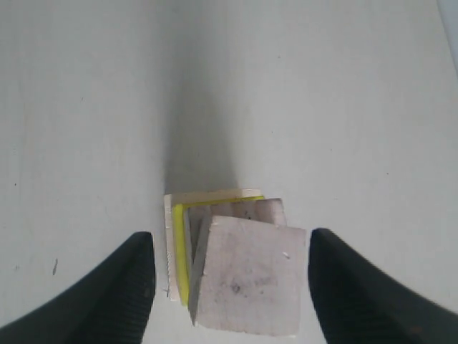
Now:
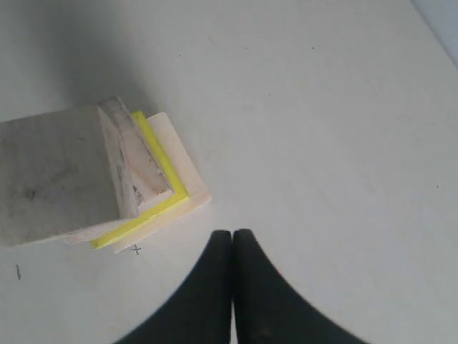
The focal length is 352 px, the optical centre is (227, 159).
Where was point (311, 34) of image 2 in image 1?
[390, 160]
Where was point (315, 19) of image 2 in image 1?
[397, 149]
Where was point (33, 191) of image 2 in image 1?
[238, 287]
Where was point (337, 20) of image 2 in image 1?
[416, 157]
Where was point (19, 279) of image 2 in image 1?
[53, 274]
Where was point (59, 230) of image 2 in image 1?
[248, 329]
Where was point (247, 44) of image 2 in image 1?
[333, 145]
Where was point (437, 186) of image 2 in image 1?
out of view
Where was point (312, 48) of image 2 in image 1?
[387, 172]
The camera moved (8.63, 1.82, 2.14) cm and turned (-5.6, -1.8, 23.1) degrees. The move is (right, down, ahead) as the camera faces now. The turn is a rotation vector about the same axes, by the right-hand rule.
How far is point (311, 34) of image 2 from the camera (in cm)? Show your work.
Match in image 1: (390, 160)
Lens distortion: small
Corrected for the turn = (390, 160) rotated by (5.6, 1.8, -23.1) degrees = (386, 58)
Disparity in x = 386 - 311 = 75 px
Pixels from centre = 386 - 227 = 159 px
Depth = (focal length × move right - pixels from centre × move ahead) / disparity = (352 × 8.63 - 159 × 2.14) / 75 = (3037.76 - 340.26) / 75 = 2697.5 / 75 = 36.0 cm
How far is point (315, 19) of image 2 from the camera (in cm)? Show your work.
Match in image 1: (397, 149)
Lens distortion: small
Corrected for the turn = (397, 149) rotated by (5.6, 1.8, -23.1) degrees = (388, 44)
Disparity in x = 388 - 315 = 73 px
Pixels from centre = 388 - 227 = 161 px
Depth = (focal length × move right - pixels from centre × move ahead) / disparity = (352 × 8.63 - 161 × 2.14) / 73 = (3037.76 - 344.54) / 73 = 2693.22 / 73 = 36.9 cm
